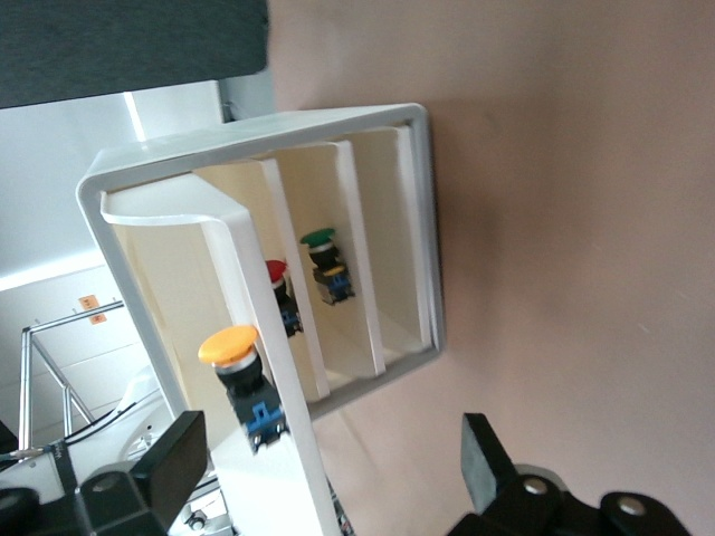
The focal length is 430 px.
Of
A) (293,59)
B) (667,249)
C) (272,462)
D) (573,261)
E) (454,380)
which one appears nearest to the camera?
(667,249)

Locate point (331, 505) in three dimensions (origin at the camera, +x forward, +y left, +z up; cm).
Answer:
(28.7, 2.0, -15.5)

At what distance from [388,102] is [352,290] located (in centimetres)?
20.3

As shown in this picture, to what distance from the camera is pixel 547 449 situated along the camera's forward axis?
0.40 meters

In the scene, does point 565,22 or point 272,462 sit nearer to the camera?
point 565,22

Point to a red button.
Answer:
[280, 294]

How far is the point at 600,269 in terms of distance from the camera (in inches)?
11.47

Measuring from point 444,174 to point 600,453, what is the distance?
0.888 feet

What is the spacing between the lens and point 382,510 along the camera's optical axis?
3.199 feet

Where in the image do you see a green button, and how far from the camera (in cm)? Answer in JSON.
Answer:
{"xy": [325, 264], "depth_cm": 45.9}

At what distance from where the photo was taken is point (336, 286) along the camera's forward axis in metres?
0.46

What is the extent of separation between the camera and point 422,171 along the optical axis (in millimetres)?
414

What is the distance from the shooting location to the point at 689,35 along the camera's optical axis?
209mm

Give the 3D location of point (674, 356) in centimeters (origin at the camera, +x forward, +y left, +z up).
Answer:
(26.4, -19.3, -5.2)

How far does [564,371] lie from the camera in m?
0.35

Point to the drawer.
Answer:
[285,448]

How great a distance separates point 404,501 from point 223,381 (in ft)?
2.21

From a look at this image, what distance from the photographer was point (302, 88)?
64.1 centimetres

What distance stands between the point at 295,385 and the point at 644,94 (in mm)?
251

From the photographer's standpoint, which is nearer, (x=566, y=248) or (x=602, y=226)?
(x=602, y=226)
